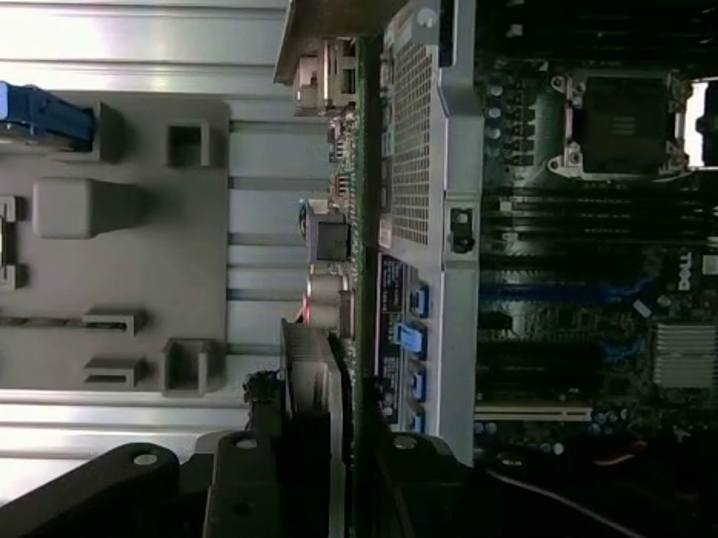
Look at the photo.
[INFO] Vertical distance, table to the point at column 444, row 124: 16 centimetres
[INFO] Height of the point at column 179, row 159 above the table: 3 centimetres
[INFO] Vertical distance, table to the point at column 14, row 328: 3 centimetres
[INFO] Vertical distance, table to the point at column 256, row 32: 0 centimetres
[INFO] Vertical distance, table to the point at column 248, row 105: 0 centimetres
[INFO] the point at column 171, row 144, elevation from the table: 4 centimetres
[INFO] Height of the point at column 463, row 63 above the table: 15 centimetres
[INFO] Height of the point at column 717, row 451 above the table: 3 centimetres
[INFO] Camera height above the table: 43 centimetres
